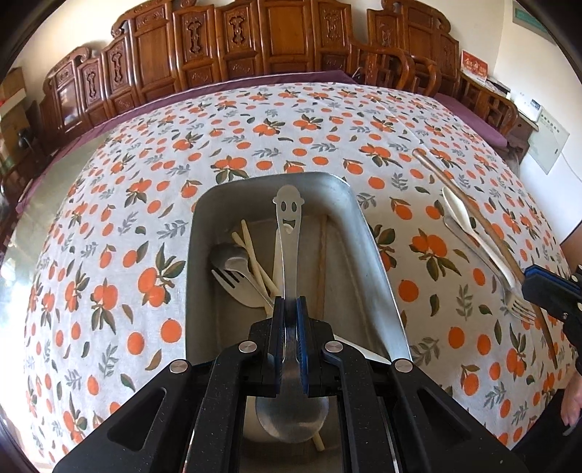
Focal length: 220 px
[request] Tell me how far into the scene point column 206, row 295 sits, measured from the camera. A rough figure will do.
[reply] 15 centimeters
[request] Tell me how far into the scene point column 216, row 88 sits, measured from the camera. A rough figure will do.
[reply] 79 centimeters
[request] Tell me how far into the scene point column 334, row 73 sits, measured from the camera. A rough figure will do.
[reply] 86 centimeters
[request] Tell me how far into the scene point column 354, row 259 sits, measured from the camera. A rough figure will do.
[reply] 18 centimeters
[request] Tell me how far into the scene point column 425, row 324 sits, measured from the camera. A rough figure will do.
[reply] 16 centimeters
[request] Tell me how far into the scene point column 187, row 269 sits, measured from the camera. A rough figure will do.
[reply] 13 centimeters
